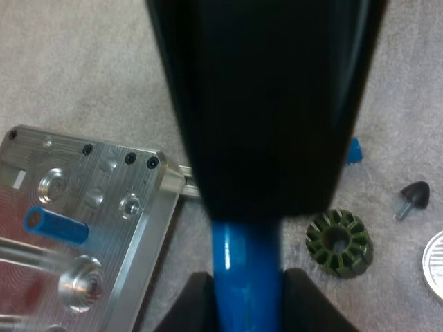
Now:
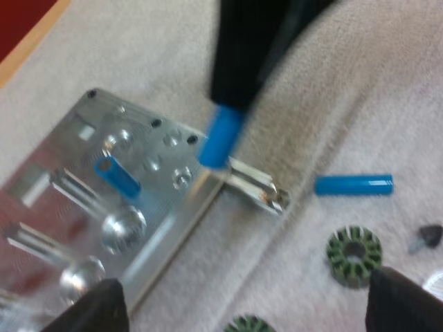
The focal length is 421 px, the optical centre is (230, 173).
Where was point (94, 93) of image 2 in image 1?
[14, 132]
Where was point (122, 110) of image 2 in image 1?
[49, 143]
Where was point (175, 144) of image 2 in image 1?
[113, 168]
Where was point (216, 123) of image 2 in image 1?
moved
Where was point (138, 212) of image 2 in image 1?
[93, 259]
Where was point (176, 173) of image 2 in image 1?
[122, 202]
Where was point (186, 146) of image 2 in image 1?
[125, 167]
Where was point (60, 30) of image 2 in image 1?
out of view
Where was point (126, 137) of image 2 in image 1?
[59, 174]
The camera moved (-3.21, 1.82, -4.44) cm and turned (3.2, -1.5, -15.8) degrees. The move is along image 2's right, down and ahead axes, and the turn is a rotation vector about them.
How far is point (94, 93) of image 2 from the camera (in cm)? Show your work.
Same point in image 1: (14, 132)
Lens distortion: small
With the camera's turn undone = (14, 132) rotated by (-3.2, 1.5, 15.8) degrees = (45, 101)
Shift in x = 45 - 94 = -49 px
Pixels from centre = 45 - 230 = -185 px
Depth = (focal length · move right - pixels from centre · move ahead) / shift = (421 · (-3.21) - (-185) · (-4.44)) / (-49) = (-1351.41 - 821.4) / (-49) = -2172.81 / (-49) = 44.3 cm
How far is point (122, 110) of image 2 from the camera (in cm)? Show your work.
Same point in image 1: (49, 143)
Lens distortion: small
With the camera's turn undone = (49, 143) rotated by (-3.2, 1.5, 15.8) degrees = (74, 121)
Shift in x = 74 - 122 = -48 px
Pixels from centre = 74 - 230 = -156 px
Depth = (focal length · move right - pixels from centre · move ahead) / shift = (421 · (-3.21) - (-156) · (-4.44)) / (-48) = (-1351.41 - 692.64) / (-48) = -2044.05 / (-48) = 42.6 cm
